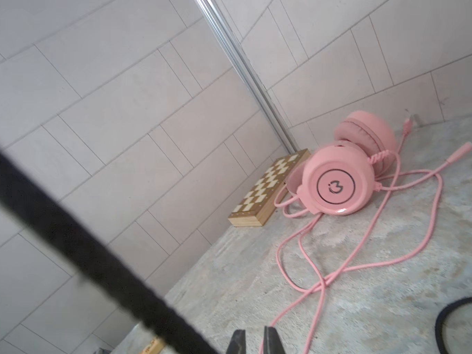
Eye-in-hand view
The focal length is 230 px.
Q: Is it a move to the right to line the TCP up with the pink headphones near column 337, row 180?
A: Yes.
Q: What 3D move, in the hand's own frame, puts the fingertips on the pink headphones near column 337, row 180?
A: Right: 12.1 centimeters, then down: 2.6 centimeters, then forward: 24.6 centimeters.
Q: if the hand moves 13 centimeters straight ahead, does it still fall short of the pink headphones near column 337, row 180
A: Yes.
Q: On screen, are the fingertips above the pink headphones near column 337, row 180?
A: No.
